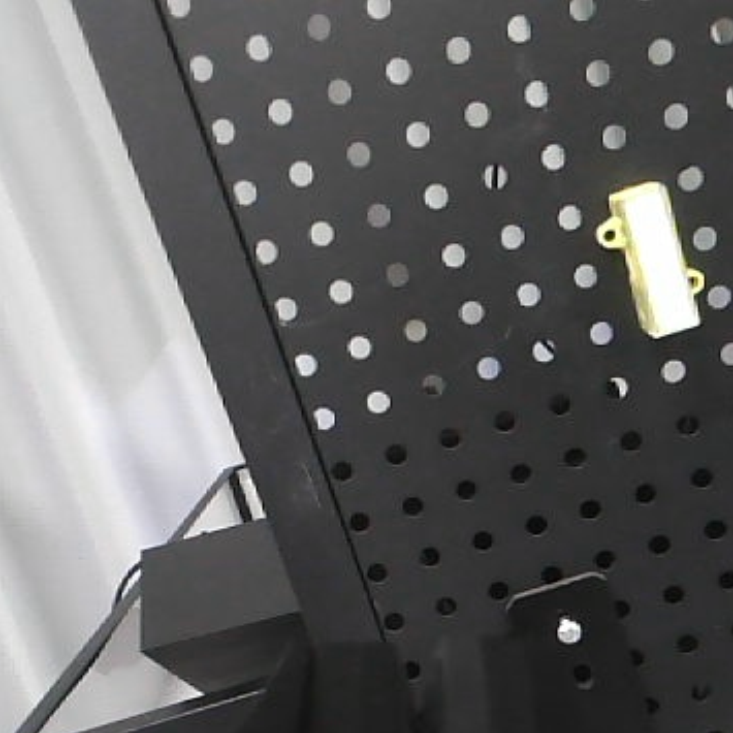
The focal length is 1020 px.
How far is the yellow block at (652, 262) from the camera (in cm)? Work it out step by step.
True size ~ 3.9 cm
Endpoints: (622, 188), (681, 331)
Apparent size = sqrt((681 - 622)**2 + (331 - 188)**2) = 155 px
Distance from the camera = focal length * true size / apparent size = 1020 * 3.9 / 155 = 25.7 cm
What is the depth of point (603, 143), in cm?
26.1
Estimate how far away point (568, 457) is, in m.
0.284
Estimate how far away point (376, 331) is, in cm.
27.4
